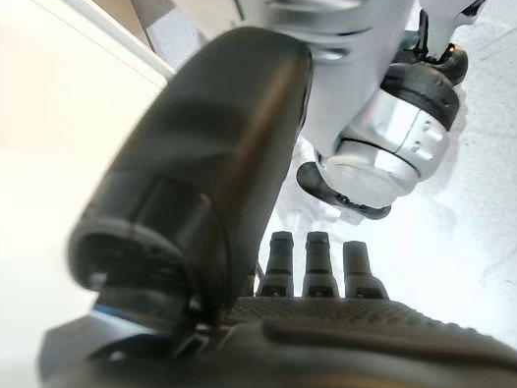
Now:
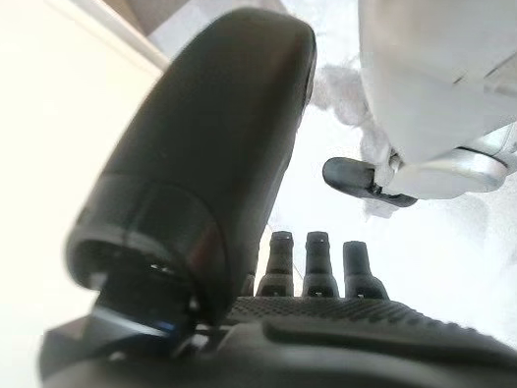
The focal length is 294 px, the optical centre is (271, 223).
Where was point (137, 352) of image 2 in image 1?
on the gripper
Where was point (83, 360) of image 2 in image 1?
on the gripper
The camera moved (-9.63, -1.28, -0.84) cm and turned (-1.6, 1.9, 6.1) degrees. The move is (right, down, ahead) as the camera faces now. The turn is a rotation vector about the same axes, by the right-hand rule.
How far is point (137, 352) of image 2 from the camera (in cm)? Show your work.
In image 1: it moves with the camera, so can't triangulate
Depth ≈ 5.4 cm
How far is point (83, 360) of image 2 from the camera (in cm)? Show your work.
In image 1: it moves with the camera, so can't triangulate
Depth ≈ 5.5 cm
